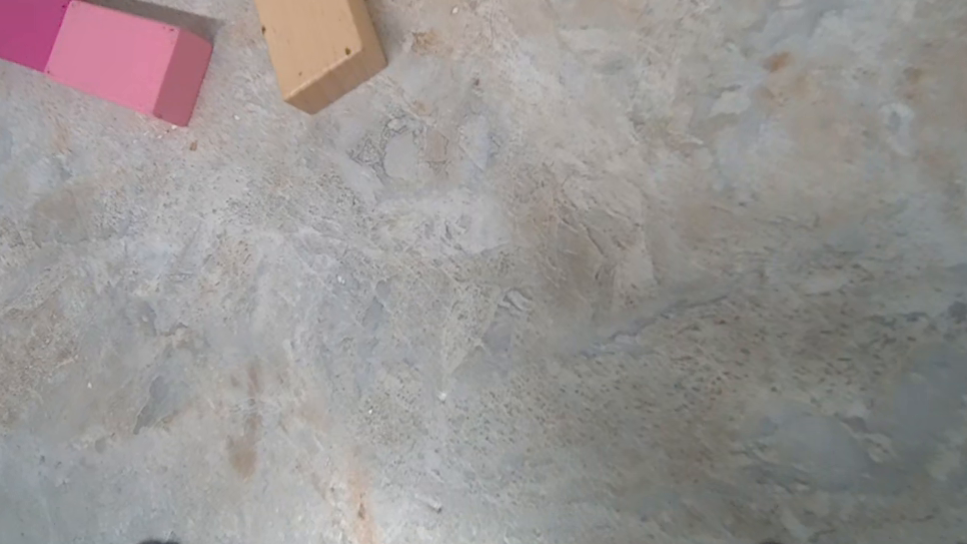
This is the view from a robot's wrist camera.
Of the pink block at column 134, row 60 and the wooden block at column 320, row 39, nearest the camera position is the wooden block.
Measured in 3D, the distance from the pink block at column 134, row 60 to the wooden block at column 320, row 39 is 76 mm.
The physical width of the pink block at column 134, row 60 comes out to 28 mm.
